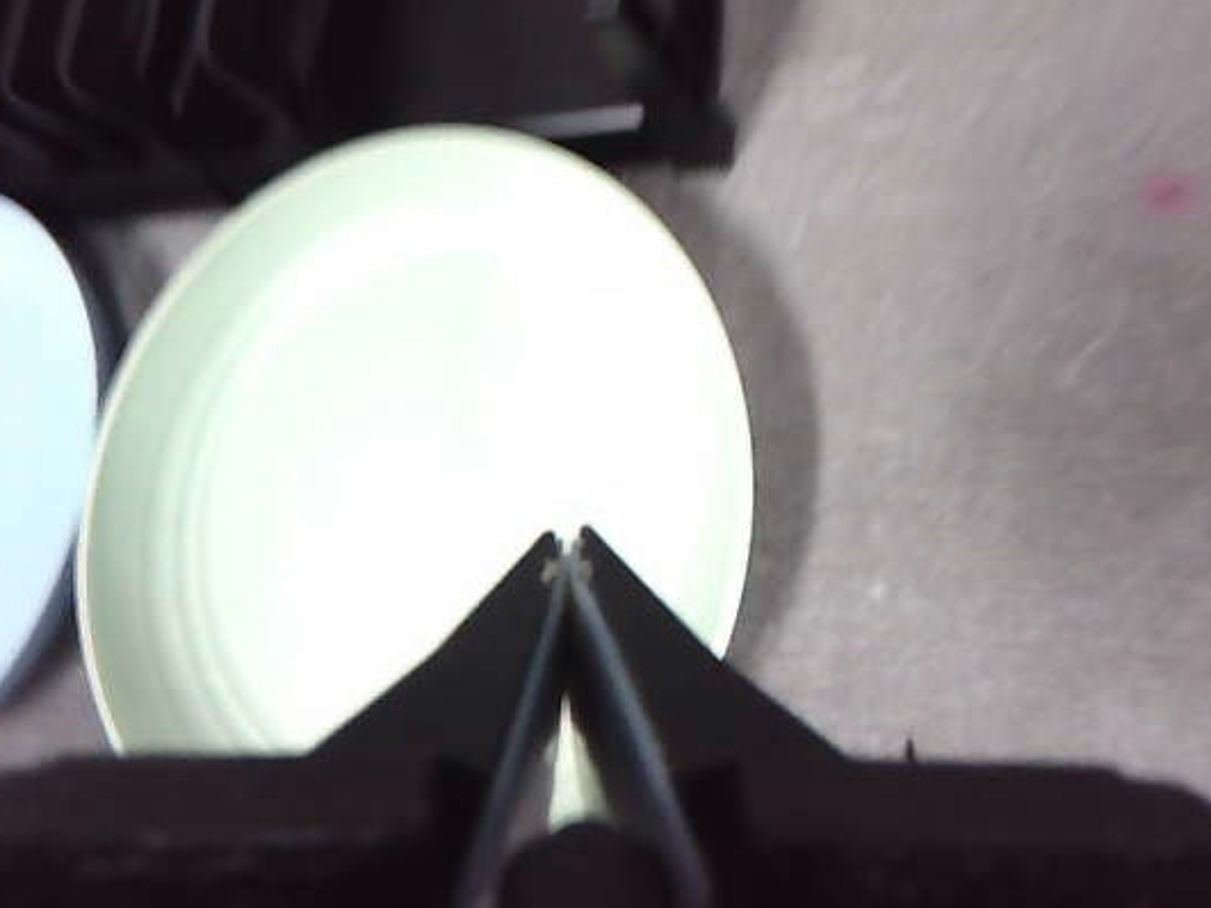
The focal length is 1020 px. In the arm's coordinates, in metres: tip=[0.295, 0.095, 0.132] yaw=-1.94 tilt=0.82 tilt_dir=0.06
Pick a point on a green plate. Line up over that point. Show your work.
Green plate: pixel (413, 430)
Going straight down, the gripper lands at: (776, 636)
Offset right in the picture ≈ -0.099 m
Offset up in the picture ≈ 0.059 m
Picture right, in the arm's axes = (cos(yaw), sin(yaw)) = (cos(-1.94), sin(-1.94)) = (-0.361, -0.933)
Picture up, in the arm's axes = (-sin(yaw), cos(yaw)) = (0.933, -0.361)
Move = offset right · picture right + offset up · picture up = -0.099 · (-0.361, -0.933) + 0.059 · (0.933, -0.361) = (0.091, 0.071) m
Goal = tip + move = (0.295, 0.095) + (0.091, 0.071) = (0.386, 0.166) m
Length of the move = √(0.091² + 0.071²) = 0.115 m
Lined up to begin with (within 0.02 m)? 0.115 ≥ 0.02, so no
